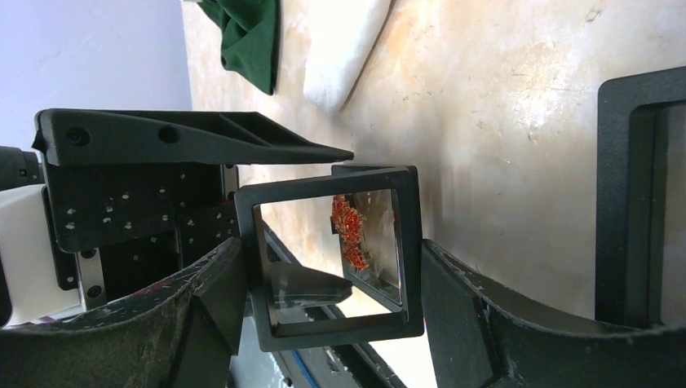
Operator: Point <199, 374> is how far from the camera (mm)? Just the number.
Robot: 92
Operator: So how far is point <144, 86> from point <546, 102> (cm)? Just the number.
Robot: 68.6
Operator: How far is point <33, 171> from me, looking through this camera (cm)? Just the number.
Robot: 19.5
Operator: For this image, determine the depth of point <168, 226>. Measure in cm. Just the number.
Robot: 18.4
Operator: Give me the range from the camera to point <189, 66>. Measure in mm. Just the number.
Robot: 586
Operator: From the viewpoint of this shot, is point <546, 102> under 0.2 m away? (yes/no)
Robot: yes
